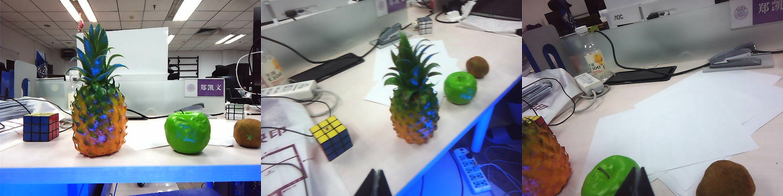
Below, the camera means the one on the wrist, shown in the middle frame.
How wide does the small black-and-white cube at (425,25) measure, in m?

0.070m

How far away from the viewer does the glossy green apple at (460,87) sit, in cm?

43.6cm

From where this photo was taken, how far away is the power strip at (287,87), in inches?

21.3in

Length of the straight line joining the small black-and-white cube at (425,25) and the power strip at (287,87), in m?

0.607m

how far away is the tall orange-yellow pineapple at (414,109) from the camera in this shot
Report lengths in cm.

33.0cm

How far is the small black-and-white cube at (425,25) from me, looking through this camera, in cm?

83.0cm

